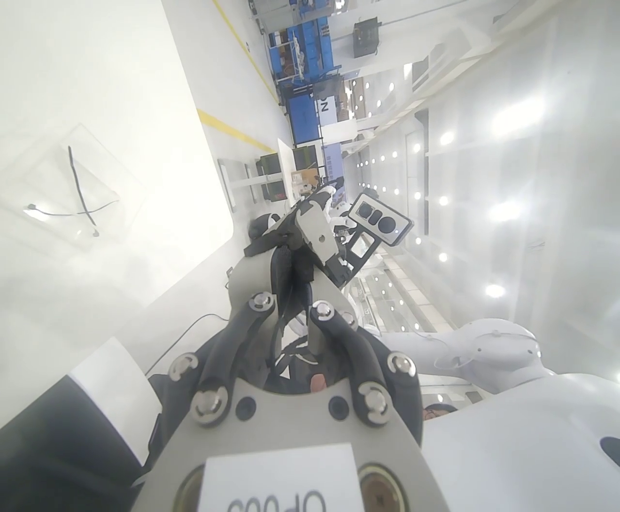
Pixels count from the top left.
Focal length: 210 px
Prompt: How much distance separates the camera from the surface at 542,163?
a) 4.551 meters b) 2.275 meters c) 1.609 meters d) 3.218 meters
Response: d

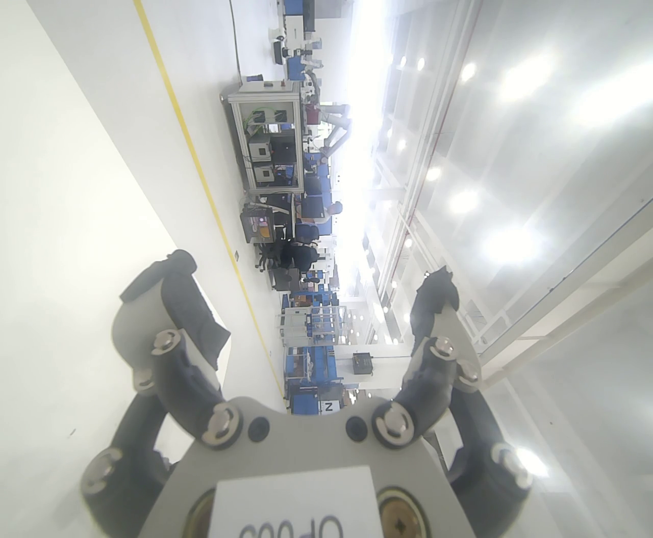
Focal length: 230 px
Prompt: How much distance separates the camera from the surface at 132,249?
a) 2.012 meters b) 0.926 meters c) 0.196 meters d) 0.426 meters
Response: d

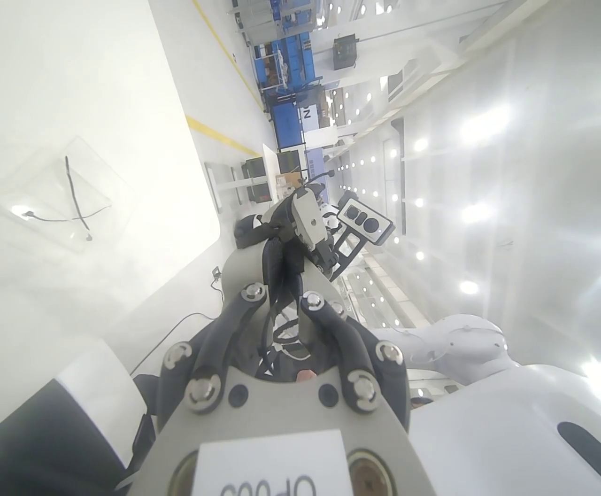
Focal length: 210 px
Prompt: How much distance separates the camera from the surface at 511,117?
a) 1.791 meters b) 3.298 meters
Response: b

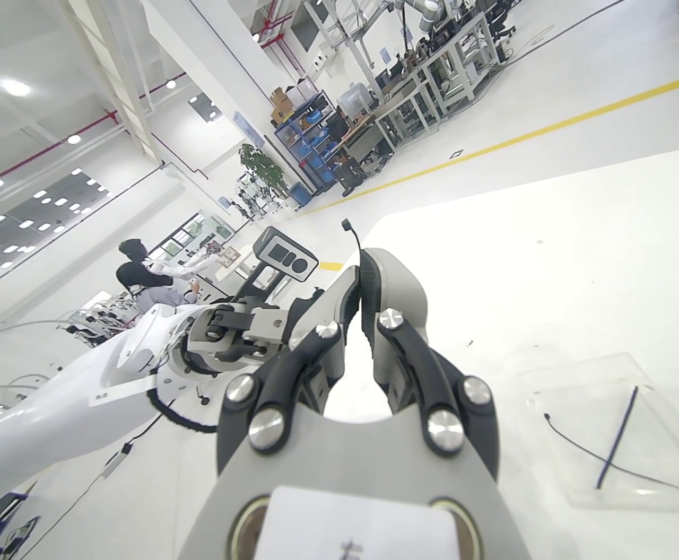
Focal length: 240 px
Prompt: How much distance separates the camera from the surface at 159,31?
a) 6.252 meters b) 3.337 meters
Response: b

